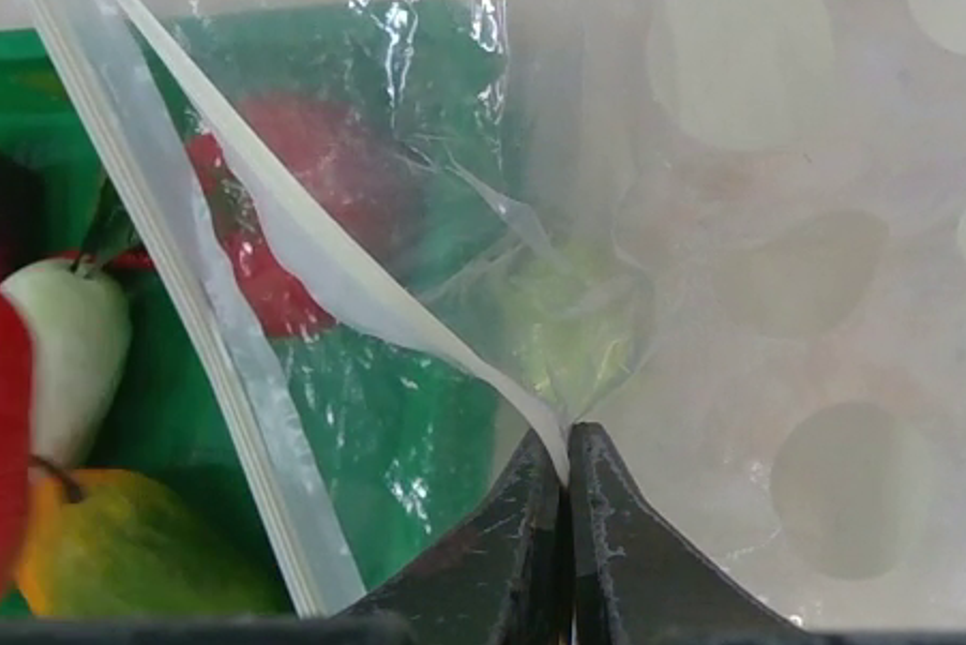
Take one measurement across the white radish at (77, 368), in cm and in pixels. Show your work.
Real span ≈ 7.2 cm
Edges: (56, 260), (92, 443)
Span in the image = sqrt((92 - 56)^2 + (443 - 260)^2) = 187 px
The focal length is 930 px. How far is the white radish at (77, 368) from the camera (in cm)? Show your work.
Distance from the camera = focal length * real span / span in the image = 930 * 7.2 / 187 = 35.8 cm
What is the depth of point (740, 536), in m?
0.279
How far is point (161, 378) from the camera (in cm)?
37.2
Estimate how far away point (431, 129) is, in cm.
30.7
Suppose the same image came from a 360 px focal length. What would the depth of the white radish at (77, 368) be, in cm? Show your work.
Distance from the camera = focal length * real span / span in the image = 360 * 7.2 / 187 = 13.9 cm
